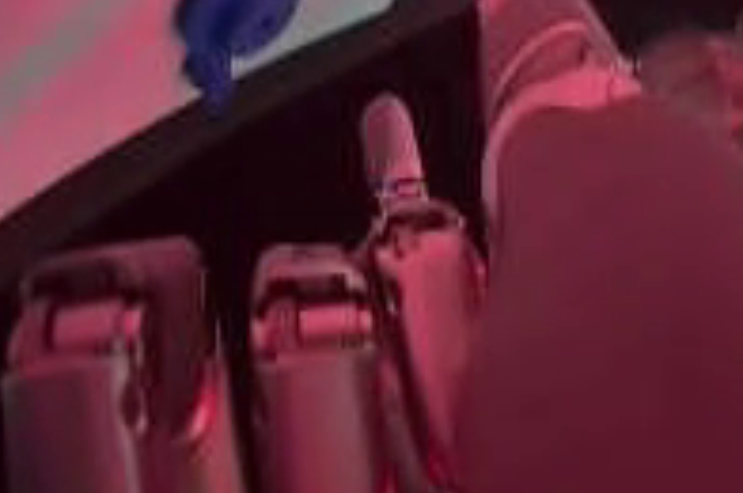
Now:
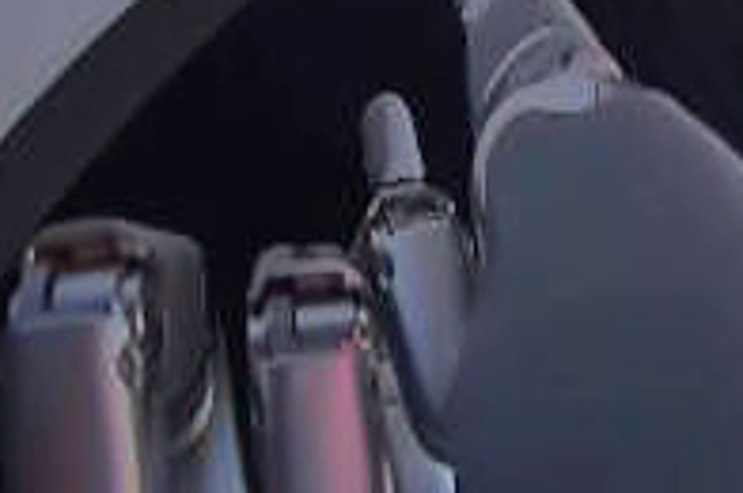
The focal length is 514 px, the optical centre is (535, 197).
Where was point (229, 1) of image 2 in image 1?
[100, 208]
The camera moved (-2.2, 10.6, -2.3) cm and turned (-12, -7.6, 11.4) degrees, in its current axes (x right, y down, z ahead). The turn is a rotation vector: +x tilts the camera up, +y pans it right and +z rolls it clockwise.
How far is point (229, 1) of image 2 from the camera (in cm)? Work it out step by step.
Match in image 1: (100, 208)
Lens distortion: too large to triangulate
Estimated depth: about 30.4 cm
